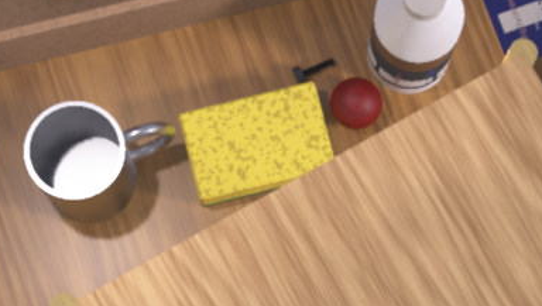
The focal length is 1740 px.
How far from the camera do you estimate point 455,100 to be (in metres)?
0.667

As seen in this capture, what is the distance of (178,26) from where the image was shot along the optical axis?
1339mm

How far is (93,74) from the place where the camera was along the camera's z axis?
1.338 m

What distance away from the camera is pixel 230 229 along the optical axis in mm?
657

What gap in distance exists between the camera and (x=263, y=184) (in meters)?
1.287

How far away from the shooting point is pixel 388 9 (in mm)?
1219

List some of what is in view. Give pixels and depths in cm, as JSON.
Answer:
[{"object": "sponge", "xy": [256, 143], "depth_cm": 129.1}, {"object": "bottle", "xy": [414, 31], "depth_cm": 121.0}, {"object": "mug", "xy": [88, 160], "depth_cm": 132.0}]
